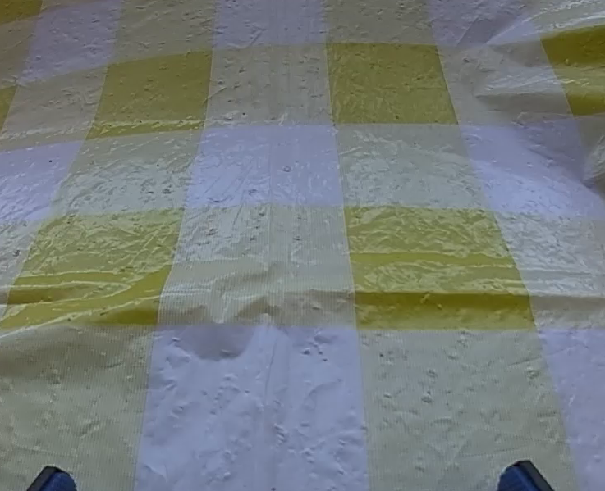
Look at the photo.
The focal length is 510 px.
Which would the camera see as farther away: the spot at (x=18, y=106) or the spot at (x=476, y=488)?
The spot at (x=18, y=106).
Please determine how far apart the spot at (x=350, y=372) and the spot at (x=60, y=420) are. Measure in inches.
3.1 inches.
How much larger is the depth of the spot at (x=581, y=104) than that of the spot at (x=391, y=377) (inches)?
3.1 inches.
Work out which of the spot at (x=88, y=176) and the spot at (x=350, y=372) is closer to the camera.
The spot at (x=350, y=372).
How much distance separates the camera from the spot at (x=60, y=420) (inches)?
4.7 inches.
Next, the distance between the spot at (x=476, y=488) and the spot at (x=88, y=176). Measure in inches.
7.2 inches.
